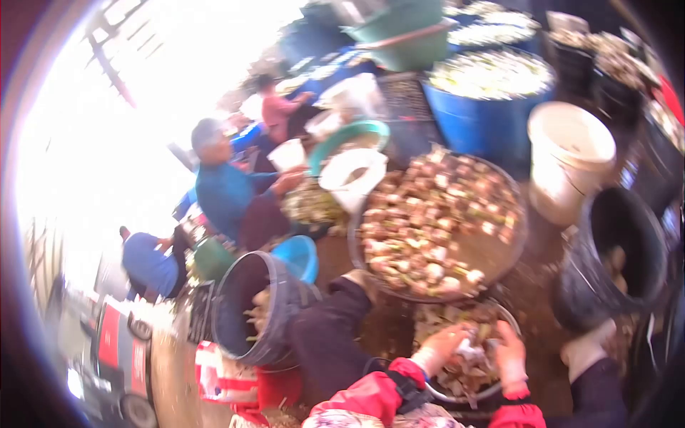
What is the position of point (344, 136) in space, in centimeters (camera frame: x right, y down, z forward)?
(-13.2, -61.2, 153.9)

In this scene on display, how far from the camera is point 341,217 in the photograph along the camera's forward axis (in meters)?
1.161

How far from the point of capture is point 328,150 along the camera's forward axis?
1537 mm

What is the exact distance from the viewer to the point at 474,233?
62.2 centimetres

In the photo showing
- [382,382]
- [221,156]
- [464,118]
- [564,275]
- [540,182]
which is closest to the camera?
[382,382]

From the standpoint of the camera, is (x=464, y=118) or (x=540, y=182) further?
(x=464, y=118)

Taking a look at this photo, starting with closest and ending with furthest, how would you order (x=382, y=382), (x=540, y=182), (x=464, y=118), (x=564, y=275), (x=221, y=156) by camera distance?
(x=382, y=382)
(x=564, y=275)
(x=540, y=182)
(x=464, y=118)
(x=221, y=156)

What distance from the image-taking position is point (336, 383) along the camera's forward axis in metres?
0.418

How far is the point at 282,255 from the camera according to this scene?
3.763 ft

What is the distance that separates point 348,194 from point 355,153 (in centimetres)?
32.1

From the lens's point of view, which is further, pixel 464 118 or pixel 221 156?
pixel 221 156

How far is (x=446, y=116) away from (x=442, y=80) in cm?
16.6

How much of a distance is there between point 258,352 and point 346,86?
2059mm

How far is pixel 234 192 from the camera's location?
1.092 meters

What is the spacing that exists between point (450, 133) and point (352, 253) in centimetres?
70.0

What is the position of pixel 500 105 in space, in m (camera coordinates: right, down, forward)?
(0.495, -0.416, 0.605)

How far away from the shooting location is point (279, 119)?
5.892 ft

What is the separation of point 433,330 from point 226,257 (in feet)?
4.523

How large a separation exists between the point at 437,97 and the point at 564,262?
76.7 cm

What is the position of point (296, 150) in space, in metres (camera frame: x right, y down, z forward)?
(-0.514, -0.541, 1.599)

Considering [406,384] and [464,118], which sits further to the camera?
[464,118]

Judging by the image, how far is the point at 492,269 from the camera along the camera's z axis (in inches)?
20.81

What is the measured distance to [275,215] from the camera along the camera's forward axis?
3.317 ft
